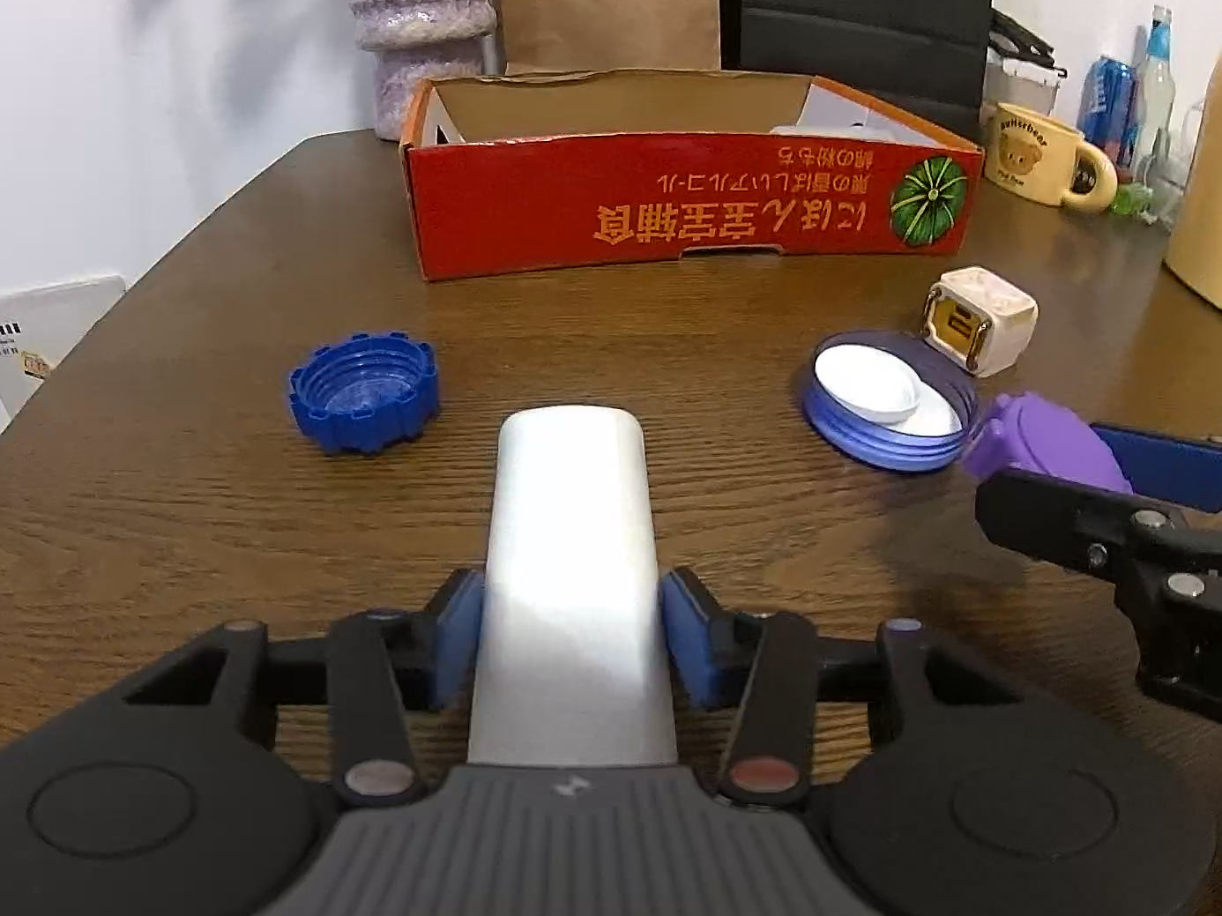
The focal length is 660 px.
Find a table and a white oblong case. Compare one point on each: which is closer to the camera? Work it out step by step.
Table: at (182, 506), depth ≈ 19.8 cm
White oblong case: at (570, 541), depth ≈ 15.3 cm
Depths: 15.3 < 19.8
Answer: white oblong case
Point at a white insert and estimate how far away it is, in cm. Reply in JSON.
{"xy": [887, 400], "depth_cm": 20.6}
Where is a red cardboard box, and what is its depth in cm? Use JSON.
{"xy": [684, 206], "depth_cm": 31.1}
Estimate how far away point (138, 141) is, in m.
0.63
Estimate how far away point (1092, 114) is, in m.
0.56
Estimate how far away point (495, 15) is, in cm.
55.1
